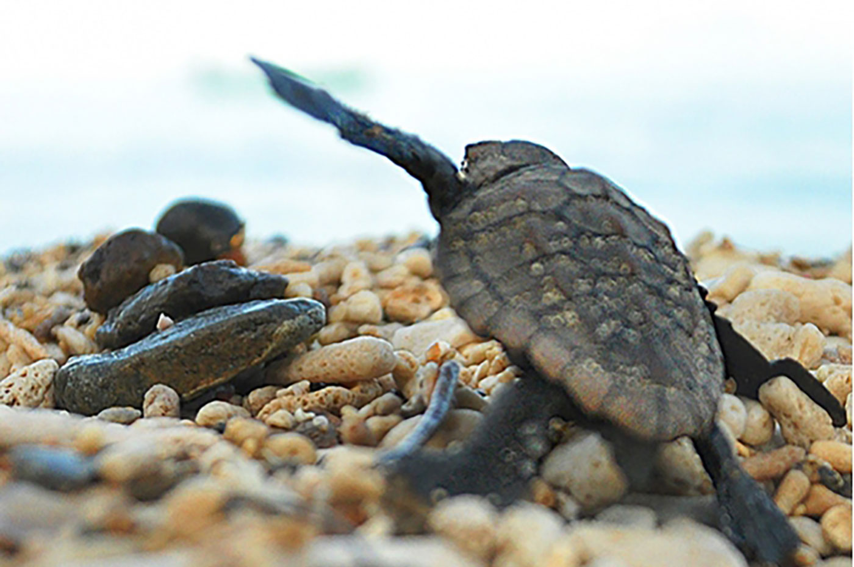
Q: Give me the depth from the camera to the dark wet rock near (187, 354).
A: 0.167 meters
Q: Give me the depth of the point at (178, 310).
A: 0.186 meters
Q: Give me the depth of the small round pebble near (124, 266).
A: 0.215 meters
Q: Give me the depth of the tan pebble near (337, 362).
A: 0.170 meters
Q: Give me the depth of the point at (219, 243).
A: 0.253 meters
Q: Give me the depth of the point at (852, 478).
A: 0.153 meters
